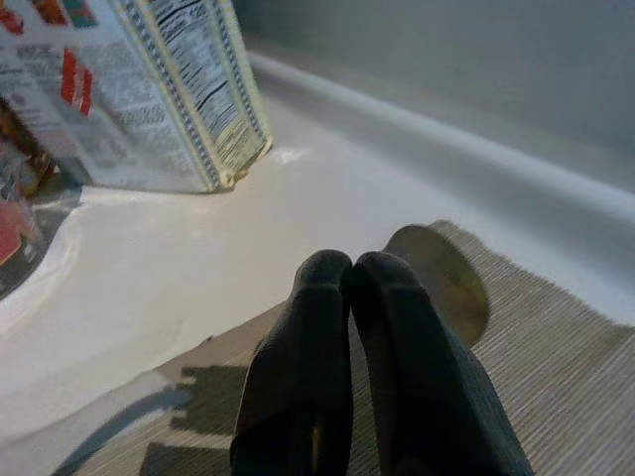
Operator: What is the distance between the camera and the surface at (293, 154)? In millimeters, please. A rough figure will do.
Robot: 281
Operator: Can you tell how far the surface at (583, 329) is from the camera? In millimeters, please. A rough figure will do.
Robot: 145
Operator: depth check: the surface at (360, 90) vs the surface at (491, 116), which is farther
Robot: surface at (360, 90)
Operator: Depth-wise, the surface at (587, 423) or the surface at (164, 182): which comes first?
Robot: surface at (587, 423)
